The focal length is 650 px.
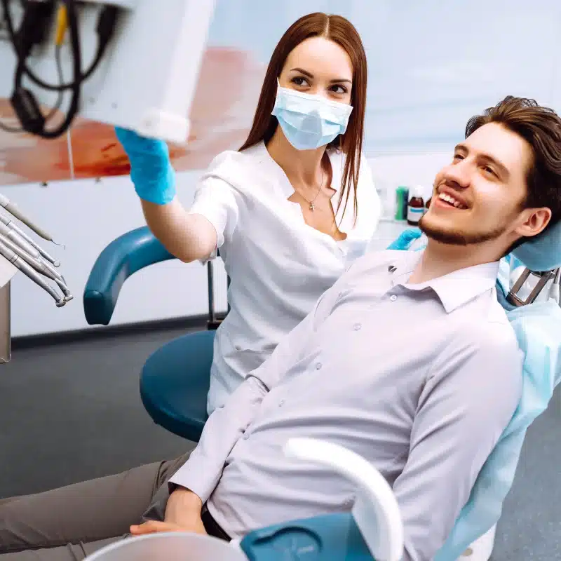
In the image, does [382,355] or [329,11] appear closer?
[382,355]

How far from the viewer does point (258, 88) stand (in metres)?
2.60

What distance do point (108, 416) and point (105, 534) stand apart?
51.0 inches

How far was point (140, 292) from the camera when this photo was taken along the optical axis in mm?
2844

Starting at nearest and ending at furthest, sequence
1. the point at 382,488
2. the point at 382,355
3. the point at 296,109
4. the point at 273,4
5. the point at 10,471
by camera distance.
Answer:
the point at 382,488 → the point at 382,355 → the point at 296,109 → the point at 10,471 → the point at 273,4

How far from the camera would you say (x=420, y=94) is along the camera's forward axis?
2.89 m

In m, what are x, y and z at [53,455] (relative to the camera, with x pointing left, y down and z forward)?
(0.76, 0.58, 2.15)

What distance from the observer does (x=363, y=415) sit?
96 cm

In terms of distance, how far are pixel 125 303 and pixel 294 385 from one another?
75.3 inches

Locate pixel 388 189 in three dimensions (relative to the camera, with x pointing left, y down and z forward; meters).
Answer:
(-0.50, -0.42, 2.96)

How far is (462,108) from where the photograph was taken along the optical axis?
2.98m

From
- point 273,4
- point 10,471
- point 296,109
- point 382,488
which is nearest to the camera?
point 382,488

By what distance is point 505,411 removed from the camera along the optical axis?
0.85 m

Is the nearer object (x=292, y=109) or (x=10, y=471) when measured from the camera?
(x=292, y=109)

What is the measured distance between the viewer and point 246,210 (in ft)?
4.44

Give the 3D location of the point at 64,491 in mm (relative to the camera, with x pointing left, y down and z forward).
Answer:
(384, 376, 1147)

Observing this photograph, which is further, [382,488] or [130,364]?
[130,364]

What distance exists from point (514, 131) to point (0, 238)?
0.79 meters

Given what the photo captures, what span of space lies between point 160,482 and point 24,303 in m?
1.72

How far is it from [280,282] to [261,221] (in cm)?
14

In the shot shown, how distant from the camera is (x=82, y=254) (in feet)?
8.71

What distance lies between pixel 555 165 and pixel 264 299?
0.65 m

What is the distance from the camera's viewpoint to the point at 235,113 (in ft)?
8.57
